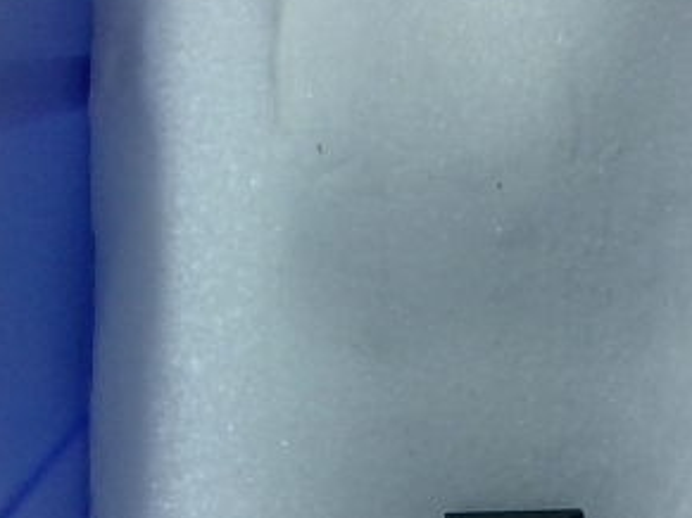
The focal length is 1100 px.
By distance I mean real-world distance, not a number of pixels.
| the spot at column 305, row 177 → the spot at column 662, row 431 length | 10.0 centimeters |
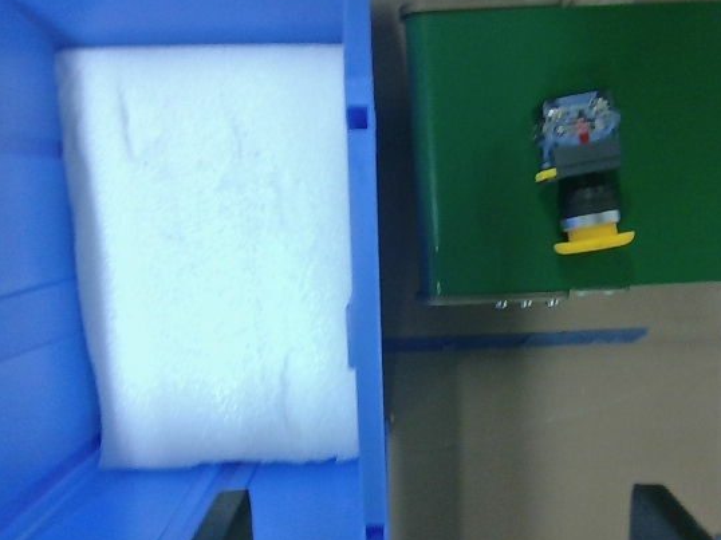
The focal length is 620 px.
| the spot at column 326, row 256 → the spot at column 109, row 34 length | 17.5 centimeters |
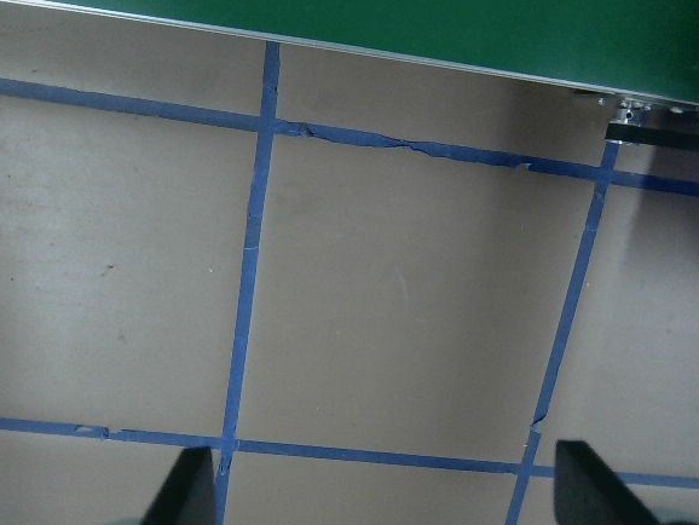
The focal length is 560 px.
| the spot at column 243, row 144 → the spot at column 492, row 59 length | 16.6 centimeters |
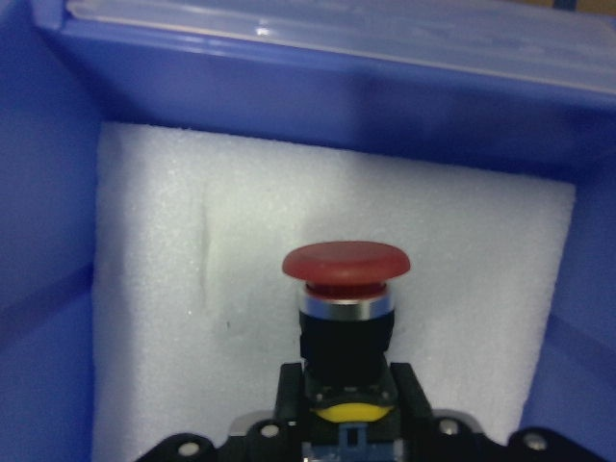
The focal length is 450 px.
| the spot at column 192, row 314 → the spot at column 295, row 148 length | 7.1 centimeters |
